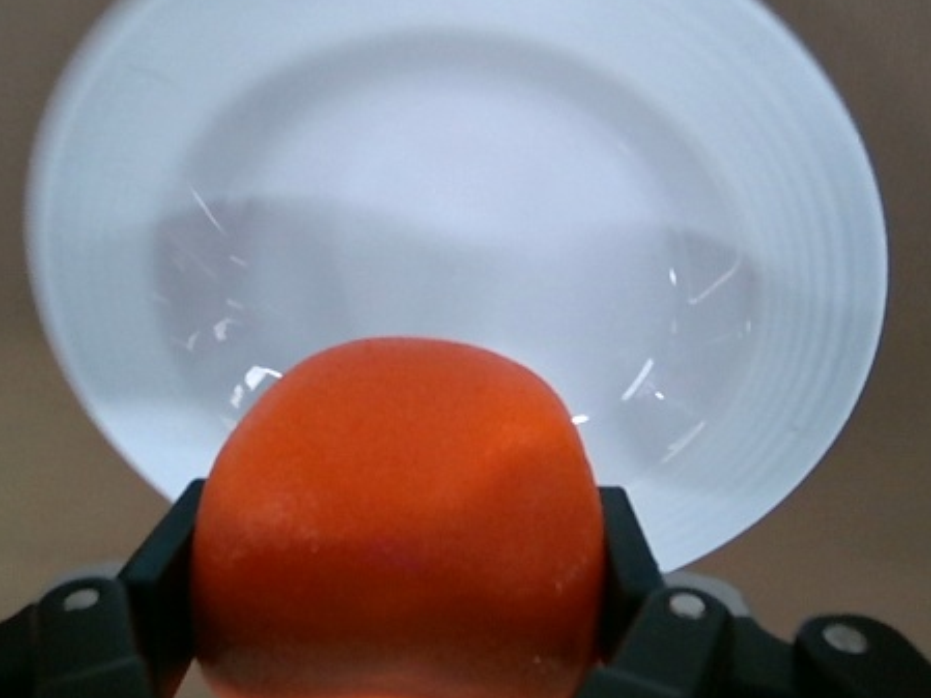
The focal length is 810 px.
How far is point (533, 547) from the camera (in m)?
0.123
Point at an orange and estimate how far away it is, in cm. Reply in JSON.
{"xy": [399, 568], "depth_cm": 11.7}
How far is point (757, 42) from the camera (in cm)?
16.8
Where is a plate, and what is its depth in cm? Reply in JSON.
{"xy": [444, 108], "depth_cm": 20.1}
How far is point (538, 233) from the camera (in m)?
0.219
